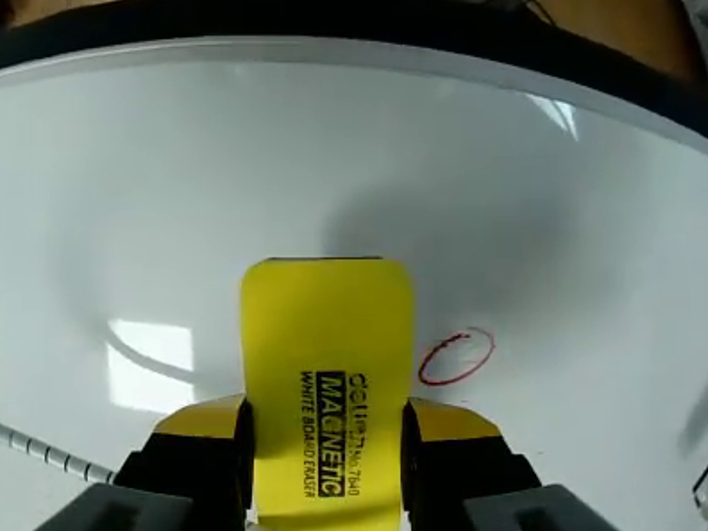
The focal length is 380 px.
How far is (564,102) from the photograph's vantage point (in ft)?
0.612

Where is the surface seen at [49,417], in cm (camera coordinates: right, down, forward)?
(-18.4, 9.9, 16.2)

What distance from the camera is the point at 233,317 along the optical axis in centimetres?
17.3

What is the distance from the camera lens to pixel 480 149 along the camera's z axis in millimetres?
182

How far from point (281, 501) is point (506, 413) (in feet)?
0.451

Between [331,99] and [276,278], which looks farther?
[331,99]

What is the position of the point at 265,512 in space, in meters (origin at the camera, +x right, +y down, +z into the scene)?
(-0.027, 0.082, 0.103)

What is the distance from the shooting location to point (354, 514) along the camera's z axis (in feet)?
0.340

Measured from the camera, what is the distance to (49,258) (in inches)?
6.34

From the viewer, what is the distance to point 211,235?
171 mm

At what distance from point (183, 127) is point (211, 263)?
71 millimetres

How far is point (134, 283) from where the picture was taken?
0.549 feet

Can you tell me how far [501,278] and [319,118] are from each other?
122mm

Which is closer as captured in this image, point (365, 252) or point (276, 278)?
point (276, 278)

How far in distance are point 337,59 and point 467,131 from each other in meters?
0.077

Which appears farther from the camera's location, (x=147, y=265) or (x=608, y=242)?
(x=608, y=242)

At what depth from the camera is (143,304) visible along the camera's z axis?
6.62 inches

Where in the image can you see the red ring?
(456, 356)
